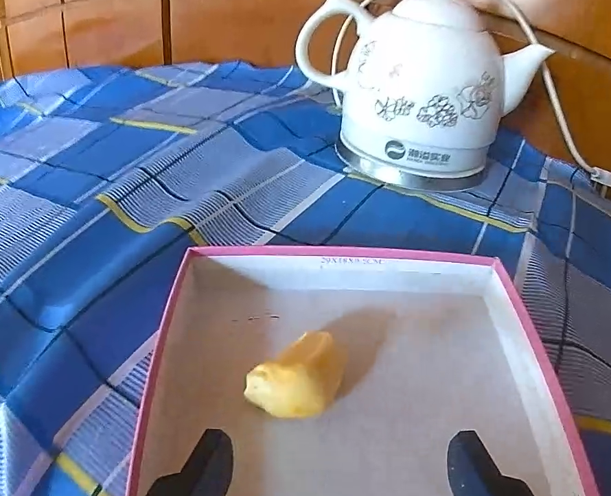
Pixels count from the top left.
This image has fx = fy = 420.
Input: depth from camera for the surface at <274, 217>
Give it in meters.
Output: I'd say 0.32 m.
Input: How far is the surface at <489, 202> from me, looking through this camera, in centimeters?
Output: Approximately 36 cm.
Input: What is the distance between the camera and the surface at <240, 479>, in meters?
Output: It's about 0.16 m away.
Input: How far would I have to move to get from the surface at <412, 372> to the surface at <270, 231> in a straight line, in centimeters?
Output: Looks like 15 cm.
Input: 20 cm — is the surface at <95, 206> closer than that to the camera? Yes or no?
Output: no
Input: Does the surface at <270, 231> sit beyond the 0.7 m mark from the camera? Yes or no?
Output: no
